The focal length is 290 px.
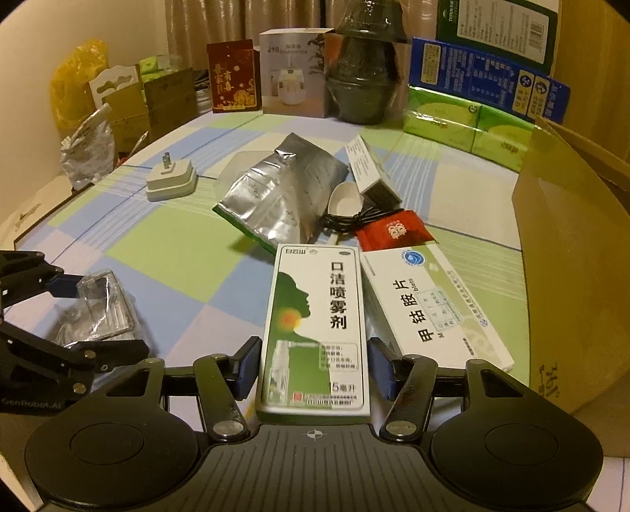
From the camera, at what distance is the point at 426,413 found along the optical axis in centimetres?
6.3

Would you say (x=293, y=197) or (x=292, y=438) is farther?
(x=293, y=197)

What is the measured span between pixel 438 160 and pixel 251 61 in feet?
1.32

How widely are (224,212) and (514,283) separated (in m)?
0.26

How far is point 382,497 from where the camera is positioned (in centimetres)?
3.8

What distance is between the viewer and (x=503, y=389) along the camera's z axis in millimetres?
68

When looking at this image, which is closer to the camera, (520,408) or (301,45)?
(520,408)

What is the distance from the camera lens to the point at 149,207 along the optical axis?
0.30 m

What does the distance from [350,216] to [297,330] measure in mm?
166

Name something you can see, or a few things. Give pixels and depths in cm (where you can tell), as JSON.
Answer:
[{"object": "green spray box", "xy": [315, 327], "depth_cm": 13.3}, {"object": "cardboard box", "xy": [571, 252]}, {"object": "white pill box", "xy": [429, 307], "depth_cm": 17.5}]

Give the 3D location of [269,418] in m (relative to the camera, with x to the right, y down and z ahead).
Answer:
(-0.018, 0.058, 0.107)

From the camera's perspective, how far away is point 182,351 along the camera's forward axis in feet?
0.57

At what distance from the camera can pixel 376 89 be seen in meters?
0.42

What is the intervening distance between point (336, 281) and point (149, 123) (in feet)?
3.76

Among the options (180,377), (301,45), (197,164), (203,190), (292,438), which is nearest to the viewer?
(292,438)

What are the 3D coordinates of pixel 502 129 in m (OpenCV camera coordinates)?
(0.302, -0.228, 0.360)

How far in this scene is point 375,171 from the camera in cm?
26.8

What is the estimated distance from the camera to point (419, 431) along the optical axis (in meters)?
0.06
